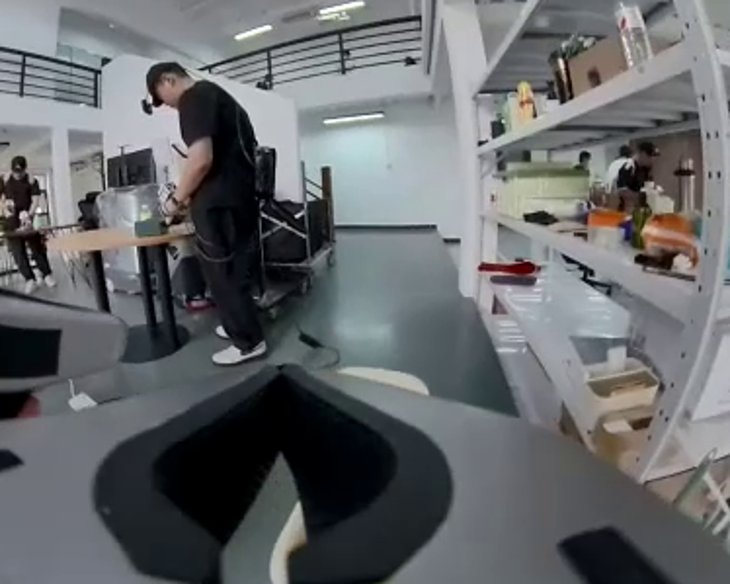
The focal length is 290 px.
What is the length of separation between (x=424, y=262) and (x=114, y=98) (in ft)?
18.094

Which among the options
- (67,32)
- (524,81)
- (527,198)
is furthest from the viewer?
(67,32)

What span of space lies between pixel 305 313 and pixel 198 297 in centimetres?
88.7

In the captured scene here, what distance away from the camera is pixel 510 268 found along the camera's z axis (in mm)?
1990

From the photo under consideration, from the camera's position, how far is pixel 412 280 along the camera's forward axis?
2942mm

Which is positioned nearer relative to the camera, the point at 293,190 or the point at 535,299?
the point at 535,299

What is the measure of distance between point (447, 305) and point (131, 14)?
24.260 feet

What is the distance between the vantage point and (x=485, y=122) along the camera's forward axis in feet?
6.377

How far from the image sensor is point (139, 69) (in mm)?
2779

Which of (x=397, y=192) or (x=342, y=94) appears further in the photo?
(x=397, y=192)

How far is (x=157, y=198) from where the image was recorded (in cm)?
213.7

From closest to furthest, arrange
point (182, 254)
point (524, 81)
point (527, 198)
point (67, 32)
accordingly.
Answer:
point (527, 198), point (524, 81), point (182, 254), point (67, 32)

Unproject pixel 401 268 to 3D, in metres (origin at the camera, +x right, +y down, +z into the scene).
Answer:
(0.400, -0.251, 3.344)

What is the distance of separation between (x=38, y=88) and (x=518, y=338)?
23.451 feet

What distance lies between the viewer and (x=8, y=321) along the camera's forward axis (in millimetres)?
60

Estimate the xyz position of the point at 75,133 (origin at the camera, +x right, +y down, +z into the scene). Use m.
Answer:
(-5.239, -2.733, 3.163)

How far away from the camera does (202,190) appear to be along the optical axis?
45.09 inches

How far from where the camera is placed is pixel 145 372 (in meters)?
1.333

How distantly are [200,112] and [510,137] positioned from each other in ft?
4.833

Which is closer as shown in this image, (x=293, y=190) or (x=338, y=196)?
(x=293, y=190)

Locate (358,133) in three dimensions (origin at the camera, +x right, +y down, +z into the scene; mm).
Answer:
(-11, -2957, 5126)

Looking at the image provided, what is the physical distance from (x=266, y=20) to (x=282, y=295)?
7.200m

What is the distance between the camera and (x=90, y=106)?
3.068 metres
